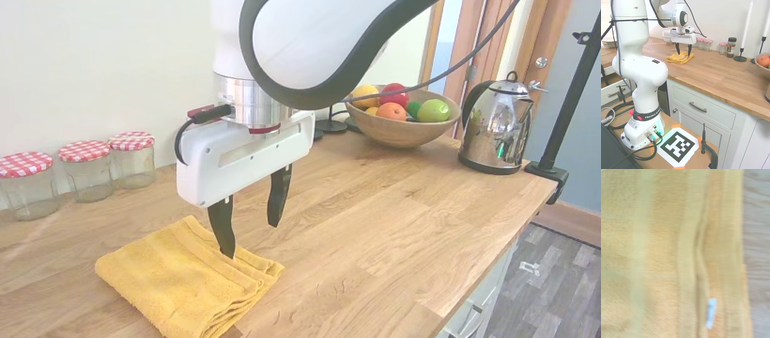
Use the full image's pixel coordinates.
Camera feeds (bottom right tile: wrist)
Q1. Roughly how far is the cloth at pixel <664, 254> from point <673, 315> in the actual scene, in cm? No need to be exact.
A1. 5 cm

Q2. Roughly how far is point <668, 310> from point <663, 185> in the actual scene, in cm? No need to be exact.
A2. 11 cm

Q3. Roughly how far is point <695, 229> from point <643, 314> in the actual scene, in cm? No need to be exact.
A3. 9 cm

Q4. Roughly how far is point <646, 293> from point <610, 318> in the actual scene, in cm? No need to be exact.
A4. 4 cm

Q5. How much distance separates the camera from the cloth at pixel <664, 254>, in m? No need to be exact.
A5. 0.18 m

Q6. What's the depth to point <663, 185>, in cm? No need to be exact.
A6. 19 cm

